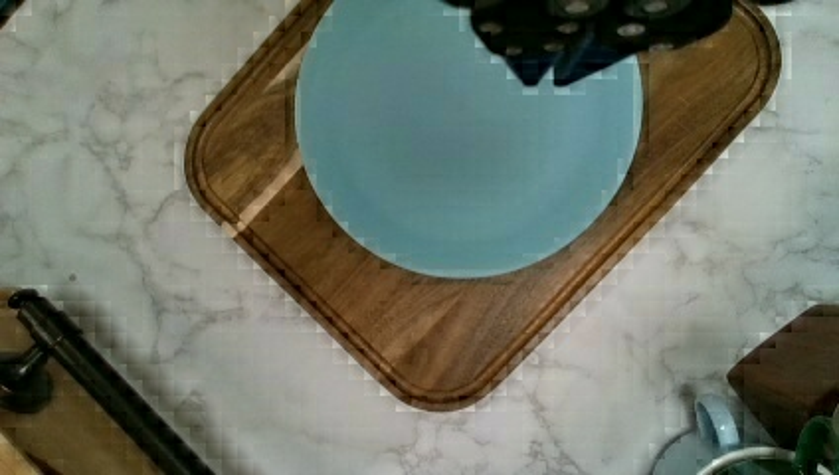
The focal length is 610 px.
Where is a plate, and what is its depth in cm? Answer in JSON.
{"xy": [467, 165], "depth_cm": 46.2}
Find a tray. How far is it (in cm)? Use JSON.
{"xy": [438, 333], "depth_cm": 46.5}
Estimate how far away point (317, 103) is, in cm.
46.7
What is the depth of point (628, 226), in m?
0.450
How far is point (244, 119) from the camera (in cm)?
49.4
